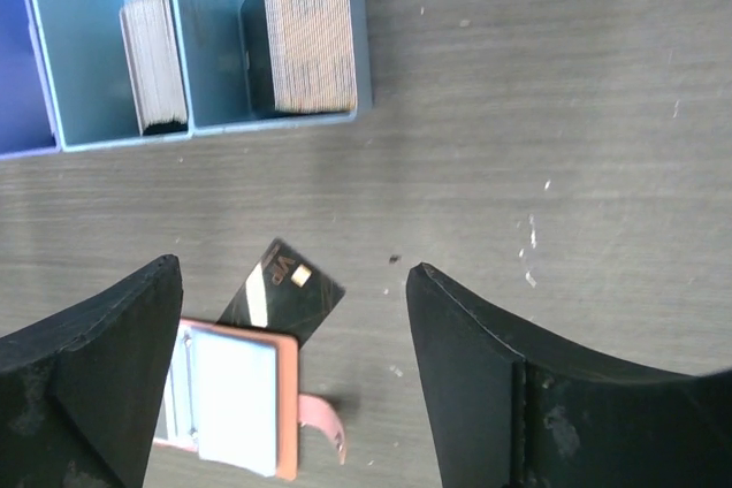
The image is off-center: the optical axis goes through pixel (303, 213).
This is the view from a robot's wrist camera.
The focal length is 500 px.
Vector, fingertips to the black credit card, camera axes x right, y down, z forward, m.

(-0.009, 0.038, 0.163)

Tell me the x, y, z offset in m from the gripper's fingertips to the salmon-tan folding leather-look wallet, along camera axes x right, y down, z forward.

(-0.041, 0.114, 0.182)

